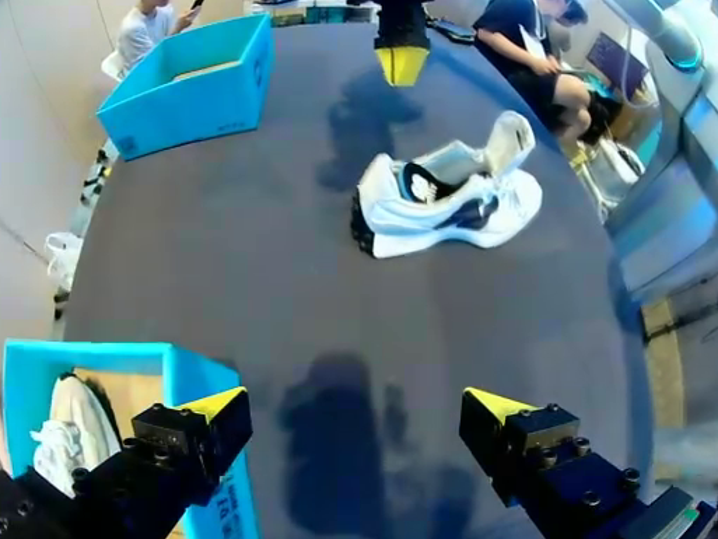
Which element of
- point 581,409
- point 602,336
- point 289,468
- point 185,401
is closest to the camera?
point 185,401

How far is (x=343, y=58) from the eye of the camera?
2.039 feet

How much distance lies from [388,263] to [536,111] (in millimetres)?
1284

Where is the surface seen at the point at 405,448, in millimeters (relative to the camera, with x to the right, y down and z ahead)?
(50, 191, 273)

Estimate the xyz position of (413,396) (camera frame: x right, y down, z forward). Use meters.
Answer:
(0.060, 0.138, 0.298)

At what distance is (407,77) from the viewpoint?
21.0cm

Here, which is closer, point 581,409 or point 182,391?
point 182,391

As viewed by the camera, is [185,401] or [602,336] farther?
[602,336]

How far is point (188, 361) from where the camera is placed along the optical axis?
19.1 centimetres

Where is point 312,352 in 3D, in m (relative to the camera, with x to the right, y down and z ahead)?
(-0.051, 0.091, 0.314)

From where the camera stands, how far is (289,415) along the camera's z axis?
282 mm

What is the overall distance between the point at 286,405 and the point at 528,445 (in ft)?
0.90

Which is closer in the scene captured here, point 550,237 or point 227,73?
point 227,73

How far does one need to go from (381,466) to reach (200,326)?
0.26 m

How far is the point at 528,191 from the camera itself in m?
0.36

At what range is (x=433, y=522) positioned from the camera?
0.23 metres

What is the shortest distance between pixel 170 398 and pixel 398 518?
26.4cm

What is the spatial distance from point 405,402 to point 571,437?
0.826ft

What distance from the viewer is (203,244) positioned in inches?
14.38

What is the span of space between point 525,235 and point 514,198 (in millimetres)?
85

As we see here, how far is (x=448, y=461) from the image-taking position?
266mm

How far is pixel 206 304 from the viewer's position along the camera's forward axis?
329 millimetres

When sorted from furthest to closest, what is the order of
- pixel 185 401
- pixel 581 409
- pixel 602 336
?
pixel 602 336, pixel 581 409, pixel 185 401
